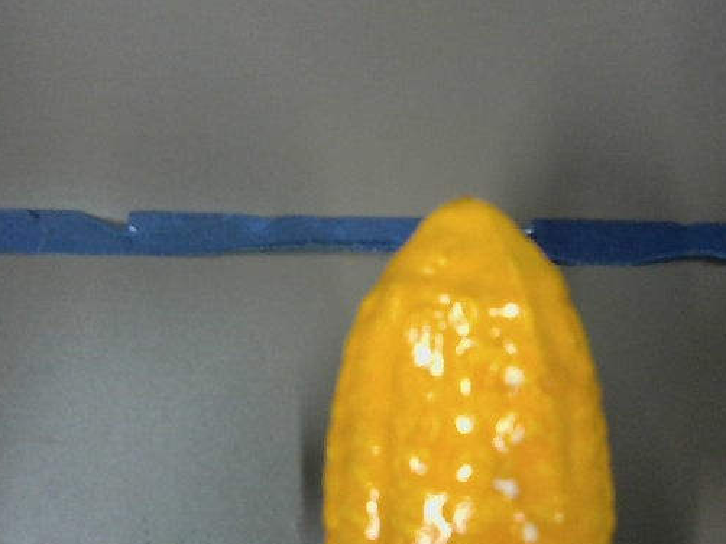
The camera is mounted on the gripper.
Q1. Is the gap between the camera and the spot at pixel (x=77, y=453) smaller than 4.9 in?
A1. no

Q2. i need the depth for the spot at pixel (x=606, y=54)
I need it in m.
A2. The depth is 0.152 m.

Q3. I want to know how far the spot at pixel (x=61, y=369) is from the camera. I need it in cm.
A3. 16.0 cm.

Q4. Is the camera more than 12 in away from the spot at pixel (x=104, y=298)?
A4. no

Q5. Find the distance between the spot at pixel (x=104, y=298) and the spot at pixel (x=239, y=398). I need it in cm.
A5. It comes to 3.9 cm.

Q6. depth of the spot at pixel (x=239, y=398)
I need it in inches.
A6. Looks like 6.2 in.

